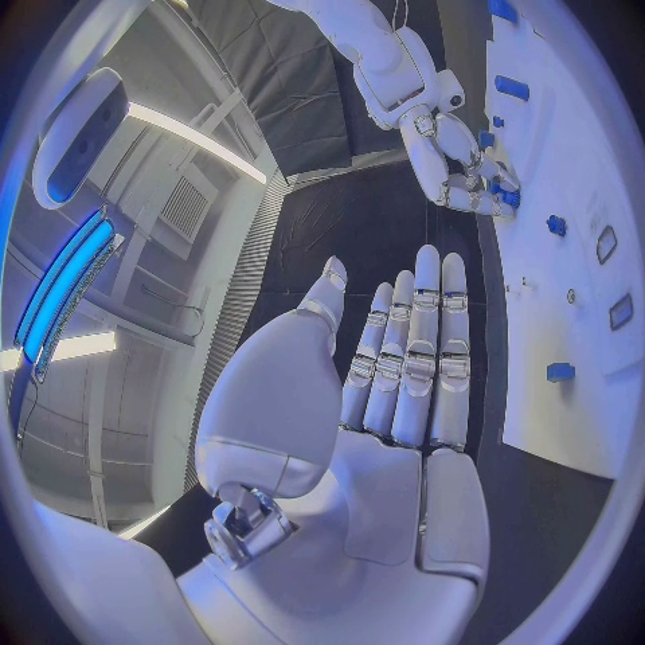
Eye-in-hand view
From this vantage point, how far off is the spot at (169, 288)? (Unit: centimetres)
~158 cm
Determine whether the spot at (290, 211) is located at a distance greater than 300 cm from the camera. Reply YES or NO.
NO
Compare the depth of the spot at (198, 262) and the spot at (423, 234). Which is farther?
the spot at (198, 262)
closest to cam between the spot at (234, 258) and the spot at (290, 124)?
the spot at (290, 124)
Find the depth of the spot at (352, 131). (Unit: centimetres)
~97 cm
